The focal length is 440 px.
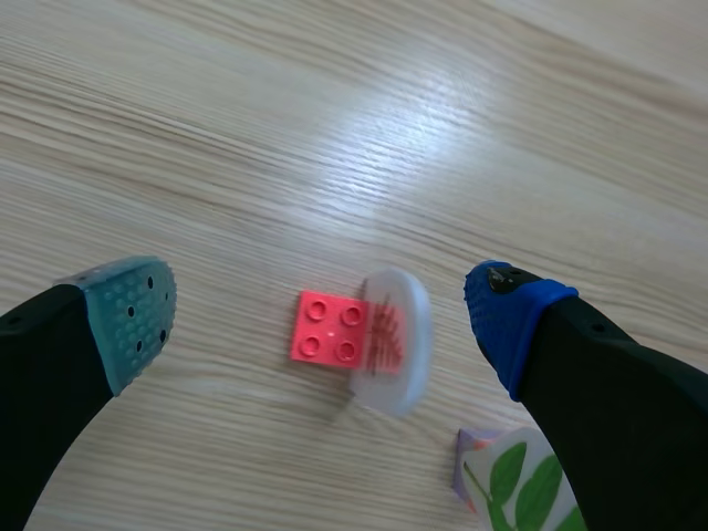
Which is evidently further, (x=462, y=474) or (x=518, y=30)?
(x=518, y=30)

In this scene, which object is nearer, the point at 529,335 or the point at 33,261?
the point at 529,335

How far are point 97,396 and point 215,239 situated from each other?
0.132 metres

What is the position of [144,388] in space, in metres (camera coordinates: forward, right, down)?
(0.207, -0.104, 0.061)

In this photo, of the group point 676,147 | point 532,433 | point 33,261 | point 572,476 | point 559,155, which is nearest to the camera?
point 572,476

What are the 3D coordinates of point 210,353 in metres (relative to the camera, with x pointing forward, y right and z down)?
(0.216, -0.075, 0.045)

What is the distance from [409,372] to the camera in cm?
14.2

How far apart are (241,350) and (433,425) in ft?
0.366

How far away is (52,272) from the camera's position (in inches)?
7.97

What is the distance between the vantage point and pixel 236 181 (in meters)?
0.226

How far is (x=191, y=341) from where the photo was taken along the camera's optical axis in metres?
0.214

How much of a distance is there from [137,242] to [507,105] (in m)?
0.226

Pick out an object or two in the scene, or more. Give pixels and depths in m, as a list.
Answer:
- red brick (329, 329): 0.206 m

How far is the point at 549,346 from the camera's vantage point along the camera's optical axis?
3.52 inches

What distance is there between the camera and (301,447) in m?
0.222

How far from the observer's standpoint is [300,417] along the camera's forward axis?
223 mm

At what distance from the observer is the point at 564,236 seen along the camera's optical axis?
27.0cm

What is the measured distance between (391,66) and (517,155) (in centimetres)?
9.4
